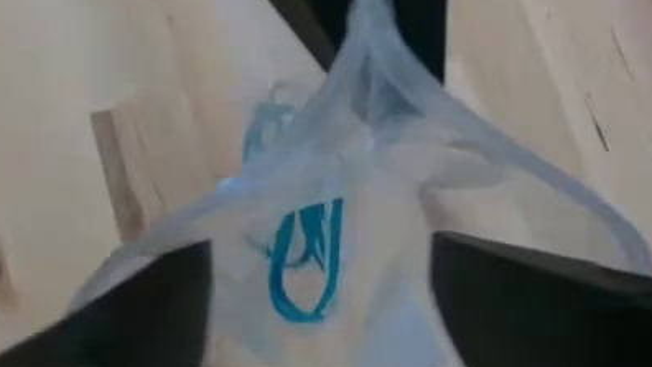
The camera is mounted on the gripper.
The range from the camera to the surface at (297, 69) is 0.246m.
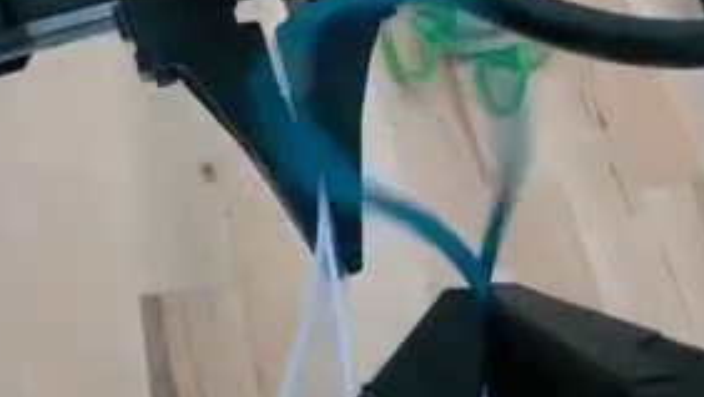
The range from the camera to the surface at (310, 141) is 0.209m.
